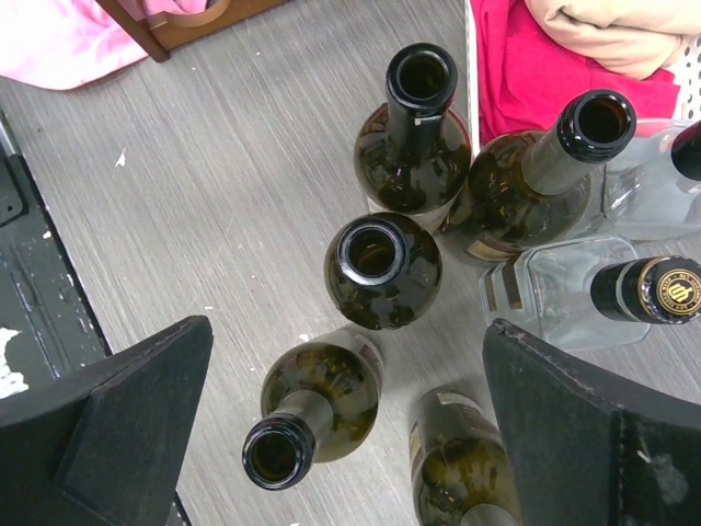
**Question:** If a box is put right beside the green labelled bottle @ (524, 202) on its right-hand side in the picture, is it horizontally closer to the wine bottle @ (414, 143) than the green labelled bottle @ (524, 202) is?
**Answer:** No.

**Question:** Assuming the lens faces south, is the wine bottle @ (414, 143) west or east of the green labelled bottle @ (524, 202)?
**Answer:** East.

